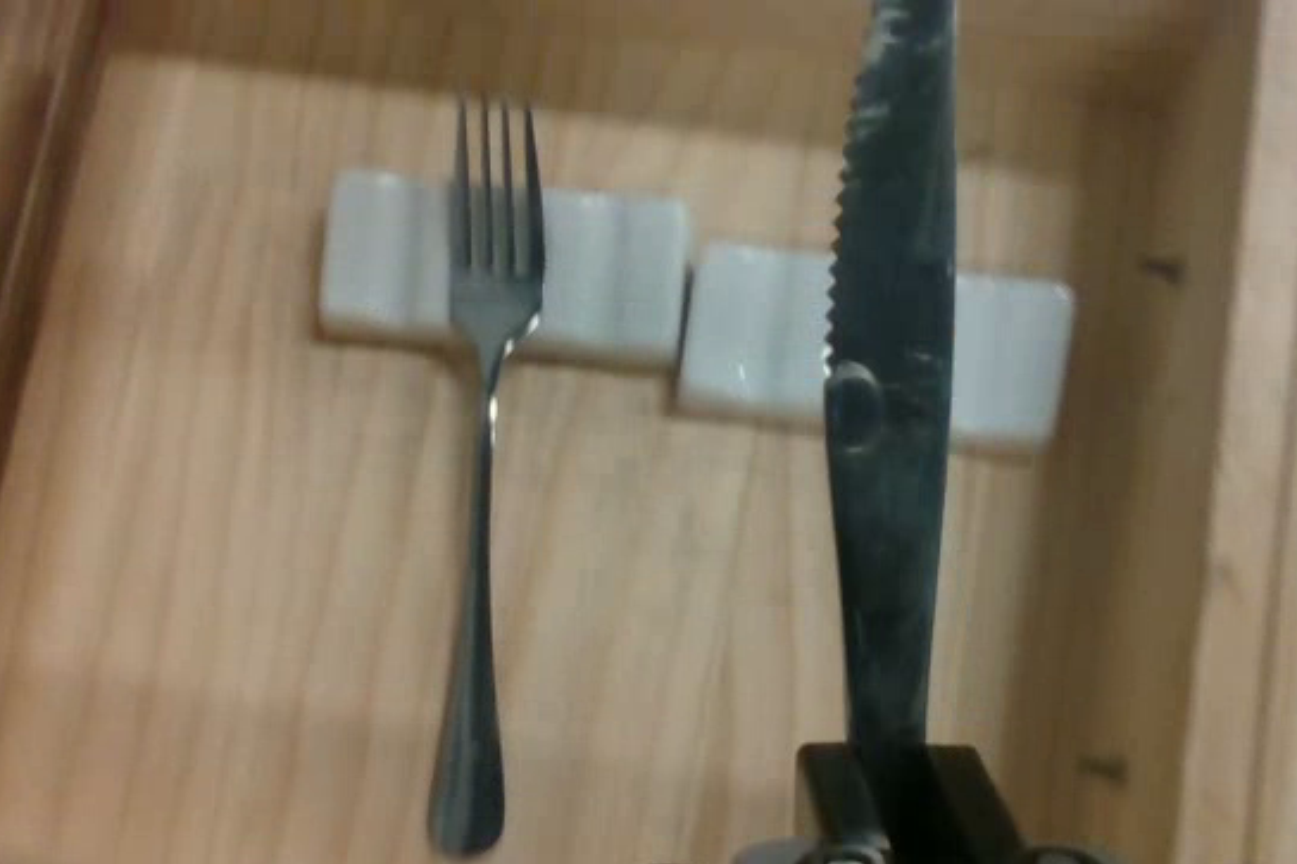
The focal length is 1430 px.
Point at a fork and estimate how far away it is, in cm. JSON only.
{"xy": [496, 253], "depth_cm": 42.0}
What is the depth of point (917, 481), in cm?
17.1
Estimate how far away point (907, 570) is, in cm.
17.2
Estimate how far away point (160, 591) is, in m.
0.430
